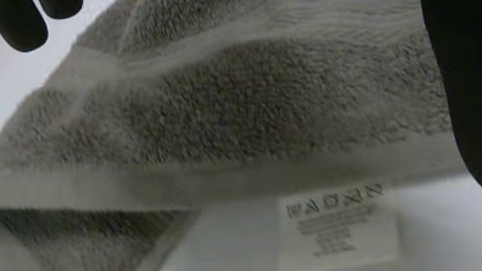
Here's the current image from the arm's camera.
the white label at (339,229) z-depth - 18 centimetres
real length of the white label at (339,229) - 4 centimetres
